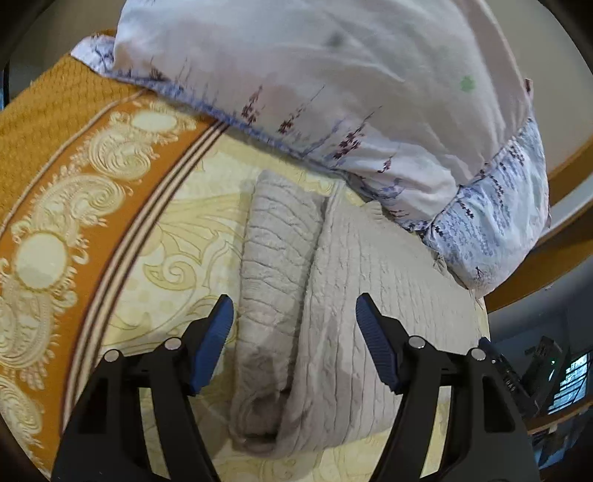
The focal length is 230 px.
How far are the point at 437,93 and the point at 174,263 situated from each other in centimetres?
26.4

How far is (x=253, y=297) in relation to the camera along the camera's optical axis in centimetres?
12.6

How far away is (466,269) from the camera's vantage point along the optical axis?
0.359 meters

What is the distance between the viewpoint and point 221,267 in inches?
5.44

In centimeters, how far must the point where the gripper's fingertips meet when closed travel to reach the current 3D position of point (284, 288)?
1.6

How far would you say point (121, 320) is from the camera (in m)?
0.089

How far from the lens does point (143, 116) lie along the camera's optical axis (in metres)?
0.146

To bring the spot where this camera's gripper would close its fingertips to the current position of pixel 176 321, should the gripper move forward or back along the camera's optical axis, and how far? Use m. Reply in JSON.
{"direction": "back", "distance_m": 0.024}

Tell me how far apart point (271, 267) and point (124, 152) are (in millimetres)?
141

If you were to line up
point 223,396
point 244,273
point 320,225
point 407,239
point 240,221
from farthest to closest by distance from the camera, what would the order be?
1. point 407,239
2. point 320,225
3. point 240,221
4. point 244,273
5. point 223,396

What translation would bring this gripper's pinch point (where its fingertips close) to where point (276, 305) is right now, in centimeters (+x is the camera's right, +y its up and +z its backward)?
(-1.1, -0.4, -0.3)

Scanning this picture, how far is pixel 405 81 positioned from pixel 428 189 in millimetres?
155

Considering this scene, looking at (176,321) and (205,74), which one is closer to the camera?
(176,321)

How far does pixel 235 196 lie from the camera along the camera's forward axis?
171 millimetres

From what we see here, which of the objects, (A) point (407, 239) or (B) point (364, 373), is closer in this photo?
(B) point (364, 373)

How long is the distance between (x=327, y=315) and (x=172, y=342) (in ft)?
0.329

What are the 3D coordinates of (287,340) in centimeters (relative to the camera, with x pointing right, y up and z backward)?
(-0.5, -5.8, -12.5)

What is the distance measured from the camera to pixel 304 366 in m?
0.116

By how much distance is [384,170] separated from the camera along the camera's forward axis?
23.4 cm

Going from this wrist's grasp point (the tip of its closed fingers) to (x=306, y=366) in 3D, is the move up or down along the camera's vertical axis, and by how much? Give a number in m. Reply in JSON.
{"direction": "down", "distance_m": 0.037}

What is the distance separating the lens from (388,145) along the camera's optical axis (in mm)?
217

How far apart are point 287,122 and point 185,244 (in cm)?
14.1

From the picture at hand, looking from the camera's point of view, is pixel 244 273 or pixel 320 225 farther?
pixel 320 225

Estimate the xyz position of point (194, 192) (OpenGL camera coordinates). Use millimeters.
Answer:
(-73, 36, -150)

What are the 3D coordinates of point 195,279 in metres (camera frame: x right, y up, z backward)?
(-0.059, -0.023, -0.125)

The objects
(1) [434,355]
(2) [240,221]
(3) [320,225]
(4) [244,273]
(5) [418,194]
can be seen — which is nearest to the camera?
(1) [434,355]

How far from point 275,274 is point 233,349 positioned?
54 millimetres
